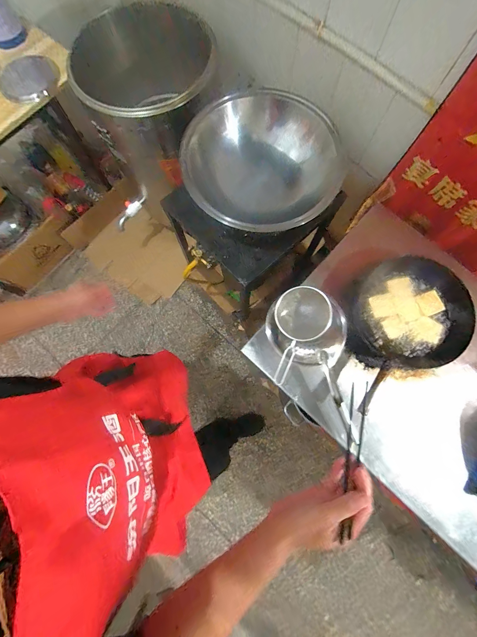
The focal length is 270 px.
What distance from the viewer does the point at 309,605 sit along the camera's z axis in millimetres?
1350

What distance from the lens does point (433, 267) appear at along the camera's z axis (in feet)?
2.573

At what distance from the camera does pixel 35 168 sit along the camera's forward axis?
136.3 cm

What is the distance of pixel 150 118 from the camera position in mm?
1004

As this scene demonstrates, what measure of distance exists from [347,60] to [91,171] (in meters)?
1.282

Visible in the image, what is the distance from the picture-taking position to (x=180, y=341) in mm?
1593

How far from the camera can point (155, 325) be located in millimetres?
1600

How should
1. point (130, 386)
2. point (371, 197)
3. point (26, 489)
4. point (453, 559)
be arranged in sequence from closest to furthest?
point (26, 489)
point (130, 386)
point (371, 197)
point (453, 559)

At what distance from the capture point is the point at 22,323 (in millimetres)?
516

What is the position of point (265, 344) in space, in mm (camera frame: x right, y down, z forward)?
(78, 75, 779)

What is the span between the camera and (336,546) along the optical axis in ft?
4.542

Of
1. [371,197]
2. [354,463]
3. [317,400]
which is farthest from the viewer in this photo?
[371,197]

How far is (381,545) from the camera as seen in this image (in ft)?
4.470

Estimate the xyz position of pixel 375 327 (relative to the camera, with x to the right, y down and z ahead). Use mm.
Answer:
(408, 26, 791)

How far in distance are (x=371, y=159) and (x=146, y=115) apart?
0.886m

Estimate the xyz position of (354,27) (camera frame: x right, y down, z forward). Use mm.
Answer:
(360, -906, 828)

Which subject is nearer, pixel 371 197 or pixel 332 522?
pixel 332 522

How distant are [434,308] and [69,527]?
94.9 centimetres

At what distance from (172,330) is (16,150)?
1.148 m

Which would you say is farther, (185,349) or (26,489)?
(185,349)

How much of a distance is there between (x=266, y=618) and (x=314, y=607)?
0.834ft

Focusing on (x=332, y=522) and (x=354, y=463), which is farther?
(x=354, y=463)

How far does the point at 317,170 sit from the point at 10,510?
0.980 metres
